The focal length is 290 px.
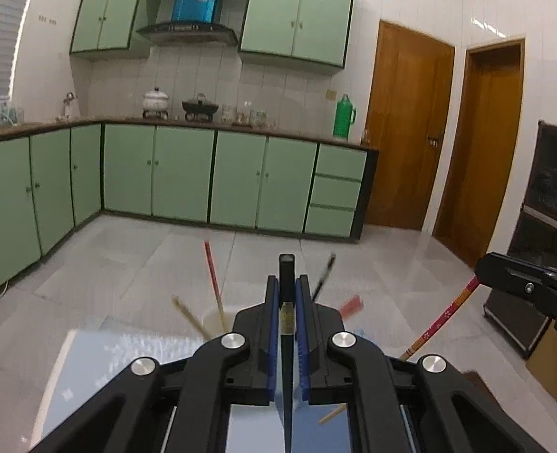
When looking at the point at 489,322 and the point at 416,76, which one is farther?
the point at 416,76

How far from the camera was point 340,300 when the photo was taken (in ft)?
5.150

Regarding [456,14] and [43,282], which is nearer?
[43,282]

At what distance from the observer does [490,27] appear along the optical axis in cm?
170.1

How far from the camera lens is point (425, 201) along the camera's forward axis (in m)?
2.805

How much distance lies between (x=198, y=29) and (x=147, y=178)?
120.3 centimetres

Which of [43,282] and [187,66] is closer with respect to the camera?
[43,282]

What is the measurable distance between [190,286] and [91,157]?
1285mm

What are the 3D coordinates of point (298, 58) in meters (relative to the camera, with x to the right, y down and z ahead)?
(0.139, -1.221, 1.875)

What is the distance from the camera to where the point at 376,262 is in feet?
6.810

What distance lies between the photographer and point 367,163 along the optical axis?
206.8 cm

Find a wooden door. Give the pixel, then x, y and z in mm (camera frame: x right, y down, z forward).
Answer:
[407, 125], at (1247, -965, 2498)

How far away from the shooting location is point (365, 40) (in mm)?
2185

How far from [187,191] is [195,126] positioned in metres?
0.485

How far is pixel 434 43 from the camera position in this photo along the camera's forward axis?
2176 millimetres

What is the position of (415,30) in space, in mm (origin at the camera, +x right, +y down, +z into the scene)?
(1328, -1885, 2130)

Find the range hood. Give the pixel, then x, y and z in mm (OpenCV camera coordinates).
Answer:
(187,29), at (-686, -1440, 1723)

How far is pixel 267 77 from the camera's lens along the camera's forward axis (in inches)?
90.79

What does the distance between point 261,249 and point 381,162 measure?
1472 millimetres
